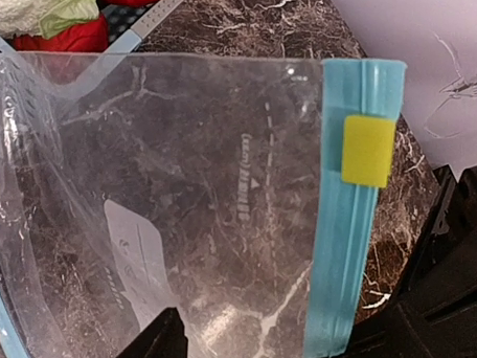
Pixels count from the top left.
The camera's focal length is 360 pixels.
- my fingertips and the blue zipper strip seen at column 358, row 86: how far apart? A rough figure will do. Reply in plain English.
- Straight-line range from the fingertips to the blue zipper strip seen at column 358, row 86: 68 mm.
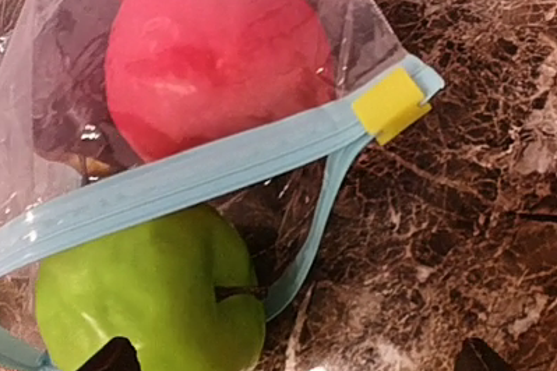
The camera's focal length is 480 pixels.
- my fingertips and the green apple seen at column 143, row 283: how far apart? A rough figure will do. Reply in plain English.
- Straight-line range from the fingertips to the green apple seen at column 143, row 283: 49 mm.
